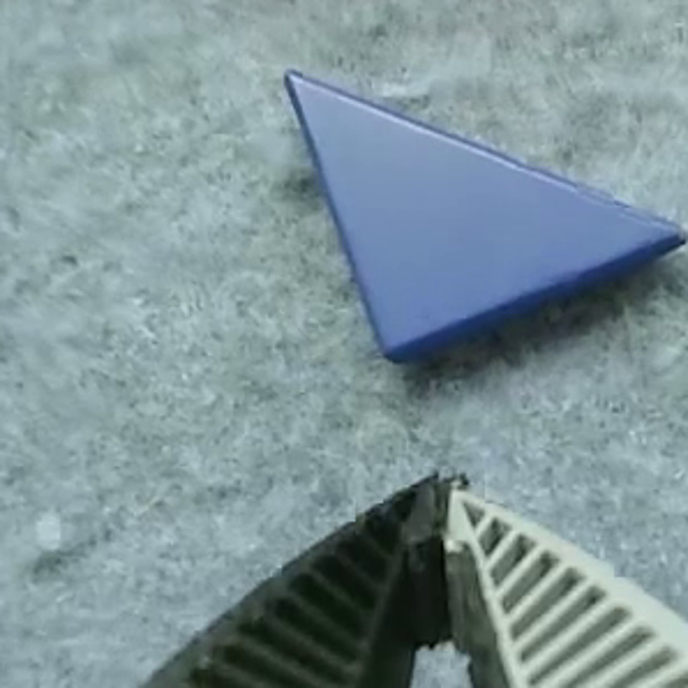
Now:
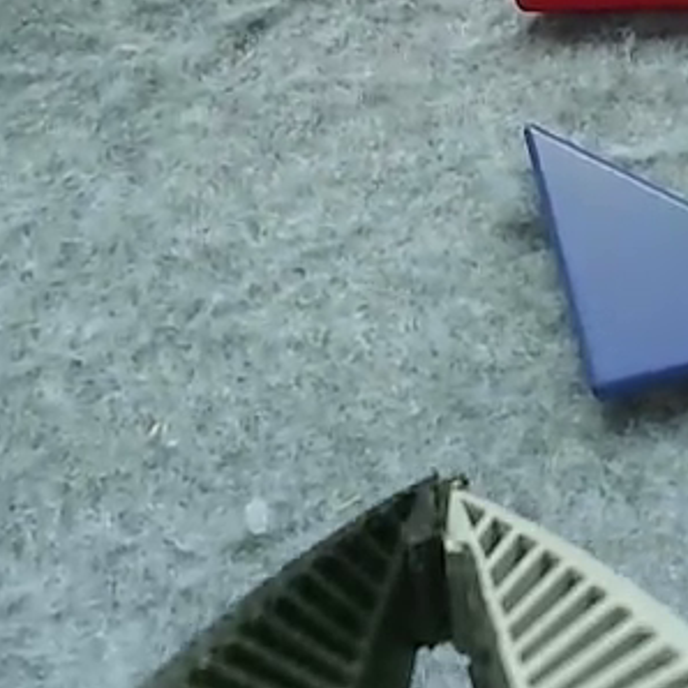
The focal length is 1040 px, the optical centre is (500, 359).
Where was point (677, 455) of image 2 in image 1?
[485, 413]
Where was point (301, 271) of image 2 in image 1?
[71, 259]
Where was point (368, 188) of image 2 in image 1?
[133, 160]
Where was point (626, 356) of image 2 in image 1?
[416, 314]
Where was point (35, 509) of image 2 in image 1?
out of view
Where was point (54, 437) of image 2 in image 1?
out of view
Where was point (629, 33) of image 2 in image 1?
out of view
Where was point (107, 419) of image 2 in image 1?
out of view
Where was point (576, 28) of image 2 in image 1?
out of view
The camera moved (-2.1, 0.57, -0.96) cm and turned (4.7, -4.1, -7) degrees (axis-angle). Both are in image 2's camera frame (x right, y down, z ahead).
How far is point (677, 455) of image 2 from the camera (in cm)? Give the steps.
Match in image 1: (485, 413)
Lens distortion: small
Without the rotation = (485, 413) rotated by (-4.7, 4.1, 7) degrees = (548, 501)
Shift in x = 548 − 677 = -129 px
Pixels from centre = 548 − 500 = 48 px
Depth = (focal length × move right − pixels from centre × move ahead) / shift = (1040 × (-2.1) − 48 × (-0.96)) / (-129) = (-2184 − (-46.08)) / (-129) = -2137.92 / (-129) = 16.6 cm
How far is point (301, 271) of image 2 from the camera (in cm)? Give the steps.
Match in image 1: (71, 259)
Lens distortion: small
Without the rotation = (71, 259) rotated by (-4.7, 4.1, 7) degrees = (168, 301)
Shift in x = 168 − 301 = -133 px
Pixels from centre = 168 − 500 = -332 px
Depth = (focal length × move right − pixels from centre × move ahead) / shift = (1040 × (-2.1) − (-332) × (-0.96)) / (-133) = (-2184 − 318.72) / (-133) = -2502.72 / (-133) = 18.8 cm
